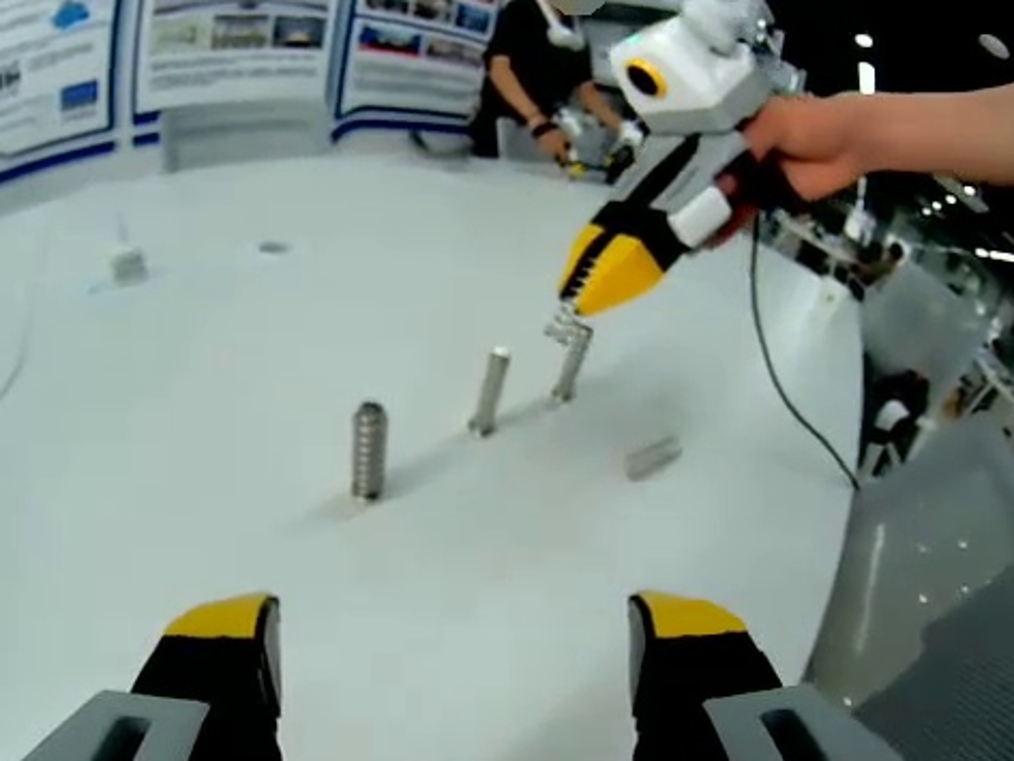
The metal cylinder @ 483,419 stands 5.6 cm high.
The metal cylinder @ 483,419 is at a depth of 27.7 cm.
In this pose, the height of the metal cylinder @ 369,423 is 5.7 cm.
